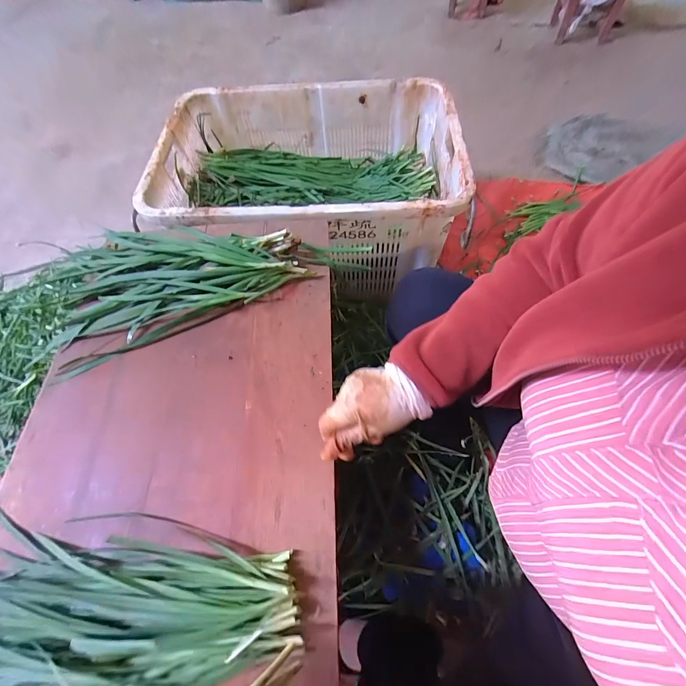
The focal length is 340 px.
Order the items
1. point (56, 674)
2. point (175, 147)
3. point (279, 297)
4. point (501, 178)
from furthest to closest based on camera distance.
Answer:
point (501, 178)
point (175, 147)
point (279, 297)
point (56, 674)

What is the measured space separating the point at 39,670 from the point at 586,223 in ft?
2.053

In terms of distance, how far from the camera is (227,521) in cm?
38.5

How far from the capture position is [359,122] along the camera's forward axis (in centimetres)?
87.1

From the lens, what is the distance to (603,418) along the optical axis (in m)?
0.195

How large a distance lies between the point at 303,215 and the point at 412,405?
0.435 m

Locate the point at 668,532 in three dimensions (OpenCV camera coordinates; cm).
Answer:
(14.9, 8.7, 15.5)

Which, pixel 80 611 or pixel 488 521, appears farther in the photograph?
pixel 488 521

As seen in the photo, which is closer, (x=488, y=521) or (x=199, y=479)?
(x=199, y=479)

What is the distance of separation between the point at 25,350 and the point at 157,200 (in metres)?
0.467

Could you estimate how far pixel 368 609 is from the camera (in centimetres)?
58.2

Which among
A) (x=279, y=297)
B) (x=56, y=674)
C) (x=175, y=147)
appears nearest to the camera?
(x=56, y=674)

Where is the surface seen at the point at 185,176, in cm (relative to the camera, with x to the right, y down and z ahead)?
(-36.7, -38.9, 78.8)

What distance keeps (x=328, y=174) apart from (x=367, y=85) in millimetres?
206

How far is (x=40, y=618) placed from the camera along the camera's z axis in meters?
0.336

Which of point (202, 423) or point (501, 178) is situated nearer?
point (202, 423)

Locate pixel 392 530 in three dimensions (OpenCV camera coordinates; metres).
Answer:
(0.082, 0.309, 0.557)

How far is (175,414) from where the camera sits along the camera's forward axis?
17.99 inches

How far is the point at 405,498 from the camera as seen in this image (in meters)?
0.575

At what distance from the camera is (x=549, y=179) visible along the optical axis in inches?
43.82

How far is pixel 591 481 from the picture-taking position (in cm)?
19.4

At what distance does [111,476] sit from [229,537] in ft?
0.585

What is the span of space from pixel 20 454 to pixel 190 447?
0.782 feet
